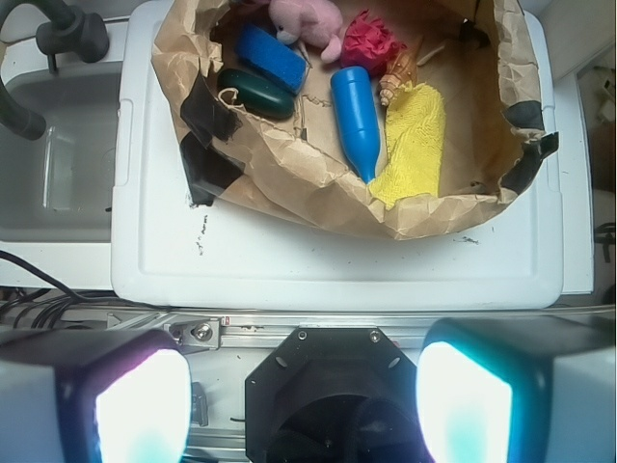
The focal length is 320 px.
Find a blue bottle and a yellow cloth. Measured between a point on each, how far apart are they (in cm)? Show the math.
Blue bottle: at (352, 92), depth ≈ 24.7 cm
Yellow cloth: at (420, 173), depth ≈ 25.0 cm
Difference across the image ≈ 8.4 cm
Depth difference = 25.0 - 24.7 = 0.3 cm
Total distance = sqrt(difference across the image^2 + depth difference^2) = sqrt(8.4^2 + 0.3^2) = 8.4 cm
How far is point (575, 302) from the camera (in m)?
0.264
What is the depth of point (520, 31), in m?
0.169
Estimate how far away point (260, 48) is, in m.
0.260
